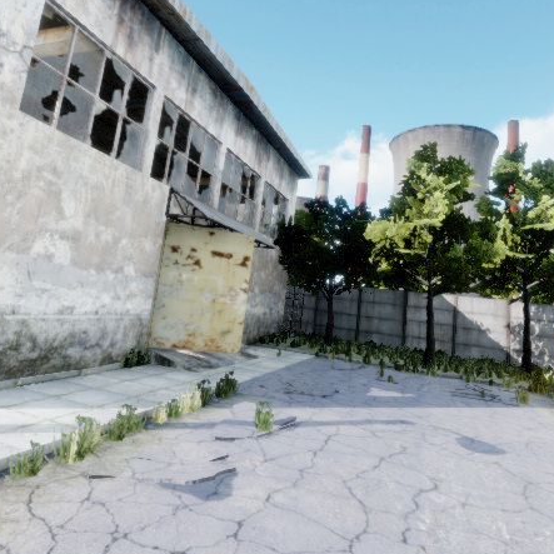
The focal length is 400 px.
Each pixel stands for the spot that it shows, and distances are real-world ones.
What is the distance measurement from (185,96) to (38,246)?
23.0 ft

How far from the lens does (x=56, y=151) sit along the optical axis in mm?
8660

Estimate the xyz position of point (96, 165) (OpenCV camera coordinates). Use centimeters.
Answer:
(-444, -279, 973)

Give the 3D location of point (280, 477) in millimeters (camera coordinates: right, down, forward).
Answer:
(57, 2573, 5573)

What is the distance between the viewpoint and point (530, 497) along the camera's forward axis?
582 cm

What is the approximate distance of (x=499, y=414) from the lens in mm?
10739

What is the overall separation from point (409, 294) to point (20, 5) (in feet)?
77.1

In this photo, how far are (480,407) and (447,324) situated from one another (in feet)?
46.5

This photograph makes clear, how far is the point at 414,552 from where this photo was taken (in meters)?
4.23

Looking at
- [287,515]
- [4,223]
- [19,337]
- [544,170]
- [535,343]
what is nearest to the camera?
[287,515]

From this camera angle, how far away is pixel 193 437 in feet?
21.9

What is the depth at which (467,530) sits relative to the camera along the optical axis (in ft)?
15.5

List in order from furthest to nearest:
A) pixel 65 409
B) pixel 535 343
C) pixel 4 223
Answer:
pixel 535 343
pixel 4 223
pixel 65 409

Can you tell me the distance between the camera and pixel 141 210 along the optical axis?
11442mm

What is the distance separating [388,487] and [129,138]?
2074 centimetres

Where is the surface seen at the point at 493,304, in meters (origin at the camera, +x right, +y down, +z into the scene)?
(12.92, 1.51, 23.93)

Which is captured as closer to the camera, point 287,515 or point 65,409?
point 287,515

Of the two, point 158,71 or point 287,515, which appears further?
point 158,71

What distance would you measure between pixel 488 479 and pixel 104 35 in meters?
12.0

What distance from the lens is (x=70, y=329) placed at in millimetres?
9703

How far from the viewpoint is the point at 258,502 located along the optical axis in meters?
4.86

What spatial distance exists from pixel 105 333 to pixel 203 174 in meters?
17.6

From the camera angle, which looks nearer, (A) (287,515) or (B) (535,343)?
(A) (287,515)
